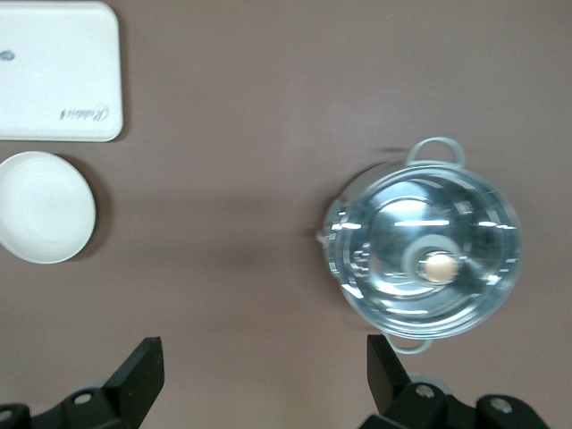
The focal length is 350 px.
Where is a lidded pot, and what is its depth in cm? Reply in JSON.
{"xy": [427, 261], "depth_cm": 41.4}
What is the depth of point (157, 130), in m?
0.590
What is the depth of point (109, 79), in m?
0.579
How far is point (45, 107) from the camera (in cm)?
59.3
